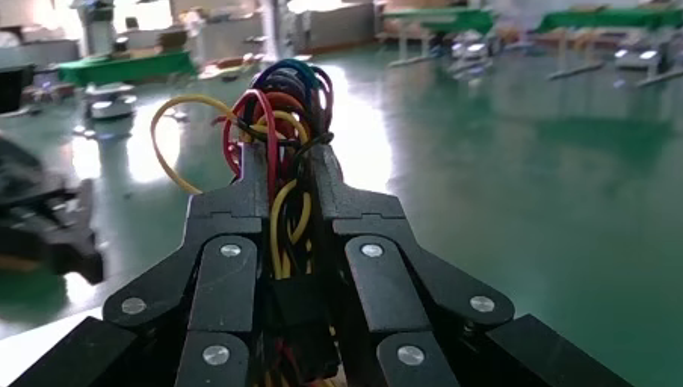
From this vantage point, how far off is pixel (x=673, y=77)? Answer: 7.19 m
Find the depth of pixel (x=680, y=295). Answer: 3.02 m
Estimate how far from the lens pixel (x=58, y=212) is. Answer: 0.43 m
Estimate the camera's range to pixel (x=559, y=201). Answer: 4.07 m
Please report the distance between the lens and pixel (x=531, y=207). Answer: 3.97 m
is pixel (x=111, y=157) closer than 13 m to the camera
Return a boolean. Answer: True
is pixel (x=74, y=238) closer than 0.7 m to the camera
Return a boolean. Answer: True
